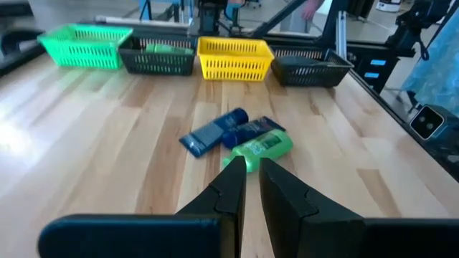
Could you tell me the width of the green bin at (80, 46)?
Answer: 14.4 cm.
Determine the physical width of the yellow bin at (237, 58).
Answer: 14.3 cm.
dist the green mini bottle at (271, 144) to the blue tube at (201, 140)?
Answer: 9.5 cm.
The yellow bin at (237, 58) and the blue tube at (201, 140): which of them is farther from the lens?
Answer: The yellow bin.
